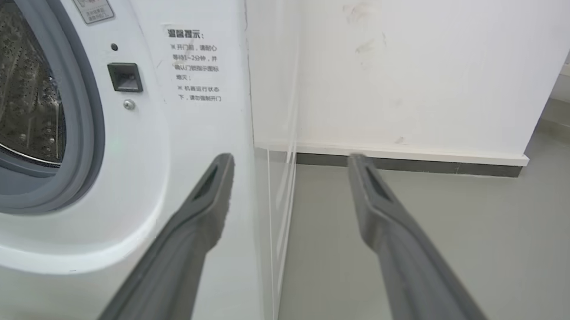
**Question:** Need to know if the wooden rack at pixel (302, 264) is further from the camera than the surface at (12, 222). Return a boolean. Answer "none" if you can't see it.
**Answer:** none

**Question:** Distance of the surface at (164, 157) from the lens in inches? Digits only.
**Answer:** 9

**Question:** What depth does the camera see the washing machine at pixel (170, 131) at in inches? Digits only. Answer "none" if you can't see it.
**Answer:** 8

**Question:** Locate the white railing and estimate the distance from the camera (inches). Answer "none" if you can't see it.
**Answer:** none

